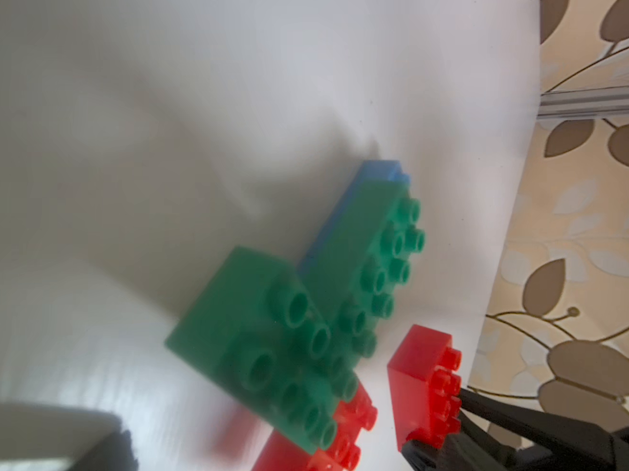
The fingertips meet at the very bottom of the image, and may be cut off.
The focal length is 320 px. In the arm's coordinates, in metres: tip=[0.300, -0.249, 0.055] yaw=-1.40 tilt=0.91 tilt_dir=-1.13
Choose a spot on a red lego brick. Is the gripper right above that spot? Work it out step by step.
Red lego brick: at (425, 384)
Going straight down, the gripper lands at: (206, 396)
Gap right in the picture ≈ 0.084 m
Gap up in the picture ≈ -0.015 m, after correcting for the viewing angle (in raw pixels, the point is above the landing spot)
Picture right, in the arm's axes = (cos(yaw), sin(yaw)) = (cos(-1.40), sin(-1.40)) = (0.170, -0.985)
Picture up, in the arm's axes = (-sin(yaw), cos(yaw)) = (0.985, 0.170)
Move = gap right × picture right + gap up × picture up = 0.084 × (0.170, -0.985) + (-0.015) × (0.985, 0.170) = (0.000, -0.085) m
Target = tip + move = (0.300, -0.249) + (0.000, -0.085) = (0.300, -0.334) m
Length of the move = √(0.000² + (-0.085)²) = 0.085 m
Lined up (within 0.02 m)? 0.085 ≥ 0.02, so no
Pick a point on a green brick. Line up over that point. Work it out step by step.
Green brick: at (358, 269)
Going straight down, the gripper lands at: (206, 396)
Gap right in the picture ≈ 0.038 m
Gap up in the picture ≈ 0.044 m
Picture right, in the arm's axes = (cos(yaw), sin(yaw)) = (cos(-1.40), sin(-1.40)) = (0.170, -0.985)
Picture up, in the arm's axes = (-sin(yaw), cos(yaw)) = (0.985, 0.170)
Move = gap right × picture right + gap up × picture up = 0.038 × (0.170, -0.985) + 0.044 × (0.985, 0.170) = (0.050, -0.030) m
Target = tip + move = (0.300, -0.249) + (0.050, -0.030) = (0.350, -0.279) m
Length of the move = √(0.050² + (-0.030)²) = 0.058 m
Lined up to begin with (within 0.02 m)? 0.058 ≥ 0.02, so no
